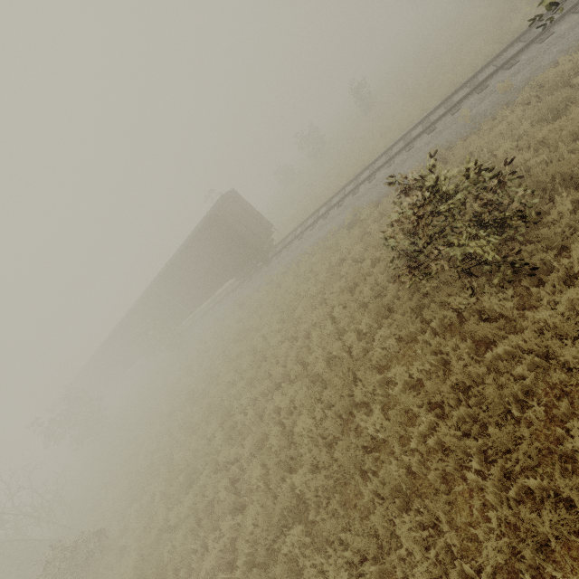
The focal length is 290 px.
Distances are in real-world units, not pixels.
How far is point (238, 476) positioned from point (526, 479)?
24.9ft

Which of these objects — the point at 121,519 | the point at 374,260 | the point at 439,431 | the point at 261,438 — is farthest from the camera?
the point at 121,519

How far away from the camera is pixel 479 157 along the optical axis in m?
9.50

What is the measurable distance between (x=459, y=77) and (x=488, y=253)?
48.2 feet

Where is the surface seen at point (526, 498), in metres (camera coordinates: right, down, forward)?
(2.96, 2.62, 3.62)

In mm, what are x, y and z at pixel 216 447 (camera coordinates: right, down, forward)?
(-2470, 5355, 9820)

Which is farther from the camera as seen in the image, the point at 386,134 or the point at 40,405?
the point at 40,405

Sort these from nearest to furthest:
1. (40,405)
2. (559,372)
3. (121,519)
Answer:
(559,372) → (121,519) → (40,405)

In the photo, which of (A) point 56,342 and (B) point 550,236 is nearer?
(B) point 550,236

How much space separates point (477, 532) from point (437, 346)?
10.3ft

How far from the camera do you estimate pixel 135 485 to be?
14.0 meters

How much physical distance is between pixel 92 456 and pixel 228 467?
2176cm

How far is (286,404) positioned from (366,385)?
10.4 ft

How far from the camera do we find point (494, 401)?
468cm

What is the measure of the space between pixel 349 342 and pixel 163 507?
863 centimetres

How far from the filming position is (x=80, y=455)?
27.1 m

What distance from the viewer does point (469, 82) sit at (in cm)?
1260

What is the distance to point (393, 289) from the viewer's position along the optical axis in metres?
8.34

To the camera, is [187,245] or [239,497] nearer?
[239,497]

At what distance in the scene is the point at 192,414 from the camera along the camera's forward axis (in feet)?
45.5

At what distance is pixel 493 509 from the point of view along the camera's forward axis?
390cm

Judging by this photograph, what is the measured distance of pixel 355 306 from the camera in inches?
359

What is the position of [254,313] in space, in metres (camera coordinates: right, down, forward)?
(-1.99, 1.37, 16.55)
